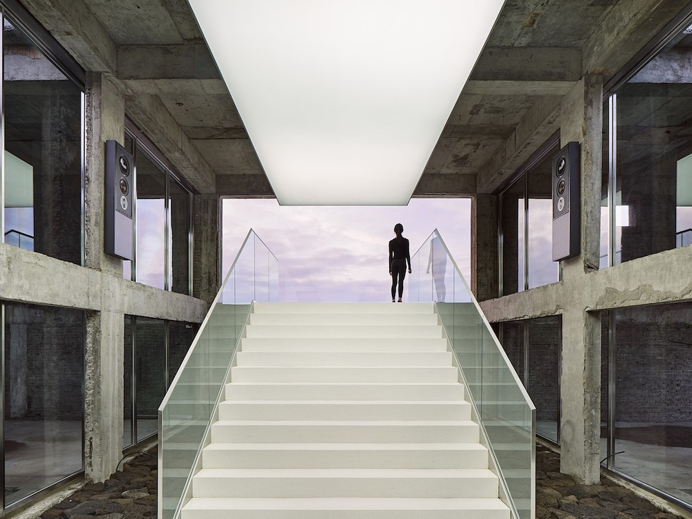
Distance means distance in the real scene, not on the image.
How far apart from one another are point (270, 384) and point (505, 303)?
19.9 ft

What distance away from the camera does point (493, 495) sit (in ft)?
17.9

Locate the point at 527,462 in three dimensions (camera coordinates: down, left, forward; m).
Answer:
(1.49, -1.34, 4.80)

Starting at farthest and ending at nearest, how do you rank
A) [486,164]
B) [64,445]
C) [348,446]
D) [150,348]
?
[486,164], [150,348], [64,445], [348,446]

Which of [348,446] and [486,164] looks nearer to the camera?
[348,446]

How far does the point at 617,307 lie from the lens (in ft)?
22.7

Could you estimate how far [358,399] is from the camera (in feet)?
22.5

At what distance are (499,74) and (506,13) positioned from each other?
3.07 ft

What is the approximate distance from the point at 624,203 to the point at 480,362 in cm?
282

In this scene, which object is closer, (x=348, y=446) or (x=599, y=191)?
(x=348, y=446)

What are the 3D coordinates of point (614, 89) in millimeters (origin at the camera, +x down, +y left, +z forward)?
(-2050, -3238, 7867)

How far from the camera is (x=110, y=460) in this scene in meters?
7.62

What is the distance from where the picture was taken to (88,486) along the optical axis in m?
7.07

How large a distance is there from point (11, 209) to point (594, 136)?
645 centimetres

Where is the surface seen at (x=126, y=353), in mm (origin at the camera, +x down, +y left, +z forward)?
(1347, 3135, 9328)

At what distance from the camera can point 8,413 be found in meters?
5.93

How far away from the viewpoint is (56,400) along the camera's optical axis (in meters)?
6.79

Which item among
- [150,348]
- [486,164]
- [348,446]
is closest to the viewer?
[348,446]

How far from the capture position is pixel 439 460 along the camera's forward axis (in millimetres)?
5844

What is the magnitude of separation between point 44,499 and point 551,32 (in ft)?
24.7

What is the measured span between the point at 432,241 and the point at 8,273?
18.5 ft

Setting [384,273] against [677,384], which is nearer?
[677,384]

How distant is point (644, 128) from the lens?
284 inches
